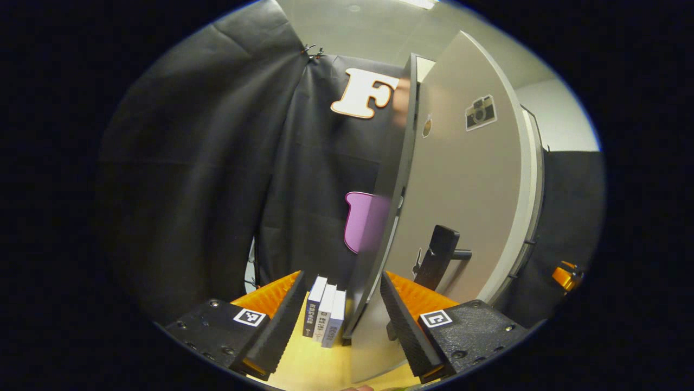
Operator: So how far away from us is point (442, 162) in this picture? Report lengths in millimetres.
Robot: 205 millimetres
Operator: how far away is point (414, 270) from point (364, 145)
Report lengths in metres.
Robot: 0.576 metres
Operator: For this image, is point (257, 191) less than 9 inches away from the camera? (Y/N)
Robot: N
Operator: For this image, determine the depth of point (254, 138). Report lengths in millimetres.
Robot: 470 millimetres
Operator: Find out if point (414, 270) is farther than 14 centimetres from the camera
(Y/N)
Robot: Y
